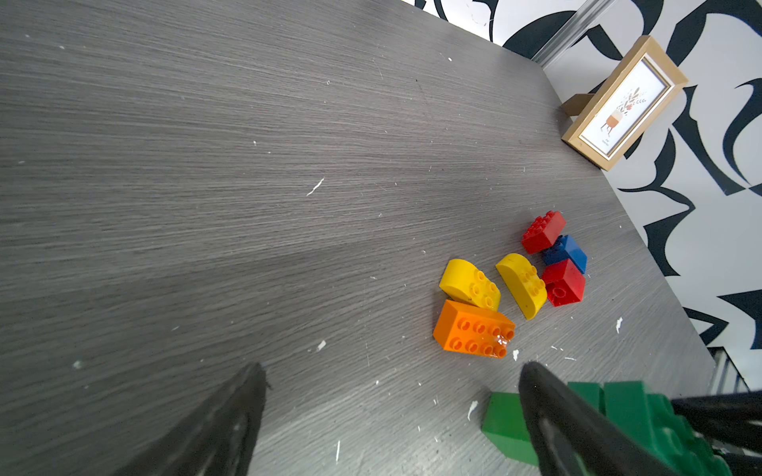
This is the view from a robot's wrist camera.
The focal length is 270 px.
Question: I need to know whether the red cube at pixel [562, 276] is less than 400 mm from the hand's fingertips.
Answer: yes

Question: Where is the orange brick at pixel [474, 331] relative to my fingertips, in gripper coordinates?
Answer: right by 68 mm, down by 74 mm, forward by 91 mm

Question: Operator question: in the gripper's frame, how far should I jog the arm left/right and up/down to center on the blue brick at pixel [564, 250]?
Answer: right by 214 mm, down by 80 mm

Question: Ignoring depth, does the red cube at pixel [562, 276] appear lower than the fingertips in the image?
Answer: no

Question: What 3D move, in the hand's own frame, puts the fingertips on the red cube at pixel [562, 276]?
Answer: right by 195 mm, down by 92 mm, forward by 182 mm

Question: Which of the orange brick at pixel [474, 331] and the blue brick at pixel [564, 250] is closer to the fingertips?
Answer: orange brick

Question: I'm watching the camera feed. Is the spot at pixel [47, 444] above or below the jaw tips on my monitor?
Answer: below

